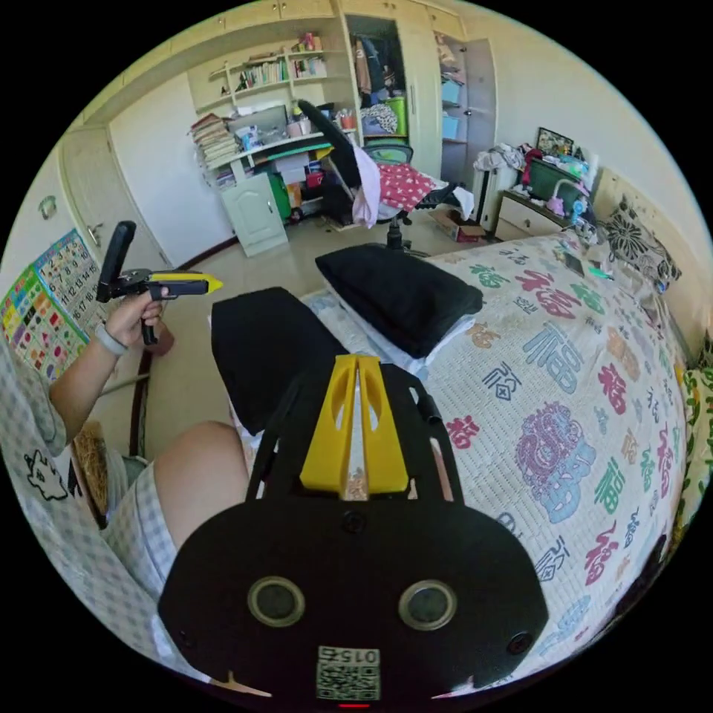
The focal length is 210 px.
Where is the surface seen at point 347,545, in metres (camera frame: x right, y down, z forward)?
(-0.003, 0.045, 0.040)

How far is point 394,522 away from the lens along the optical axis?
45 millimetres

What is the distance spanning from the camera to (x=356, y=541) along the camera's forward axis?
0.041 metres

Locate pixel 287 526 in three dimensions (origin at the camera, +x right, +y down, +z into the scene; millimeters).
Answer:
(-18, 43, 43)

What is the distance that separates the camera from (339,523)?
4.4cm

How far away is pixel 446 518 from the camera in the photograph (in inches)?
1.75

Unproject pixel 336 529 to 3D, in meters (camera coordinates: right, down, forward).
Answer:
(-0.005, 0.043, 0.043)

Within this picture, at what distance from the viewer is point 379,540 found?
1.61 inches

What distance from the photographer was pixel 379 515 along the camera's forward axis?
4.6 cm

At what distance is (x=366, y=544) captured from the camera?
40mm

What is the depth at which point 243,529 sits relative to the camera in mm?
40

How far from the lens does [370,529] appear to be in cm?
4.3
